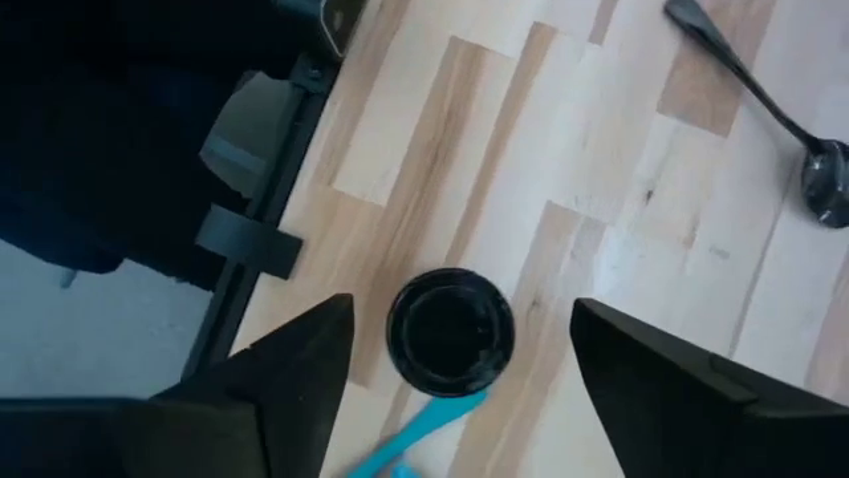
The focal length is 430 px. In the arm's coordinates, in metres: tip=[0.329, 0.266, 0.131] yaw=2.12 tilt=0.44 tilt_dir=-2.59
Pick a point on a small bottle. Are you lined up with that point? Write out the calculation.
Small bottle: at (451, 331)
Where the gripper would land: (456, 304)
Offset right in the picture ≈ -0.001 m
Offset up in the picture ≈ -0.010 m
Picture right, in the arm's axes = (cos(yaw), sin(yaw)) = (cos(2.12), sin(2.12)) = (-0.522, 0.853)
Picture up, in the arm's axes = (-sin(yaw), cos(yaw)) = (-0.853, -0.522)
Move = offset right * picture right + offset up * picture up = -0.001 * (-0.522, 0.853) + (-0.010) * (-0.853, -0.522) = (0.009, 0.004) m
New position = tip + move = (0.329, 0.266) + (0.009, 0.004) = (0.338, 0.270) m
Distance to move = sqrt(0.009^2 + 0.004^2) = 0.010 m
Lined up (within 0.02 m)? 0.010 < 0.02, so yes
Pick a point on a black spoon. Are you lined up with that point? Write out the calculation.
Black spoon: at (756, 80)
Where the gripper would land: (456, 304)
Offset right in the picture ≈ 0.190 m
Offset up in the picture ≈ 0.129 m
Picture right, in the arm's axes = (cos(yaw), sin(yaw)) = (cos(2.12), sin(2.12)) = (-0.522, 0.853)
Picture up, in the arm's axes = (-sin(yaw), cos(yaw)) = (-0.853, -0.522)
Move = offset right * picture right + offset up * picture up = 0.190 * (-0.522, 0.853) + 0.129 * (-0.853, -0.522) = (-0.209, 0.095) m
New position = tip + move = (0.329, 0.266) + (-0.209, 0.095) = (0.120, 0.361) m
Distance to move = sqrt((-0.209)^2 + 0.095^2) = 0.230 m
Lined up (within 0.02 m)? 0.230 >= 0.02, so no
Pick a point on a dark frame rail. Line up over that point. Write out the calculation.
Dark frame rail: at (275, 189)
Where the gripper would land: (456, 304)
Offset right in the picture ≈ -0.099 m
Offset up in the picture ≈ 0.059 m
Picture right, in the arm's axes = (cos(yaw), sin(yaw)) = (cos(2.12), sin(2.12)) = (-0.522, 0.853)
Picture up, in the arm's axes = (-sin(yaw), cos(yaw)) = (-0.853, -0.522)
Move = offset right * picture right + offset up * picture up = -0.099 * (-0.522, 0.853) + 0.059 * (-0.853, -0.522) = (0.001, -0.115) m
New position = tip + move = (0.329, 0.266) + (0.001, -0.115) = (0.330, 0.151) m
Distance to move = sqrt(0.001^2 + (-0.115)^2) = 0.115 m
Lined up before moving (within 0.02 m)? 0.115 >= 0.02, so no
